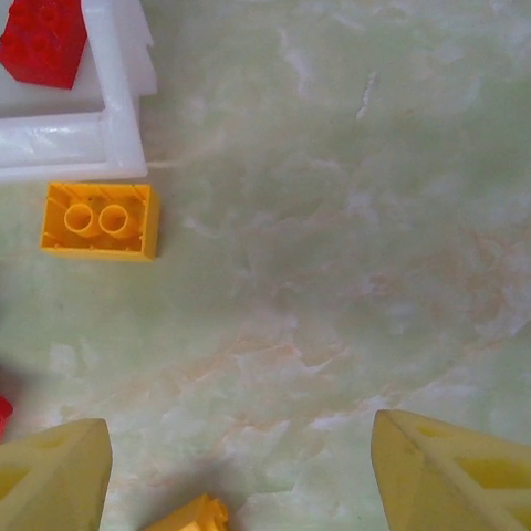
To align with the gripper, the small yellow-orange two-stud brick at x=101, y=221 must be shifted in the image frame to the right.
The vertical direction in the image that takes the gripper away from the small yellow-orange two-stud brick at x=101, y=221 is down.
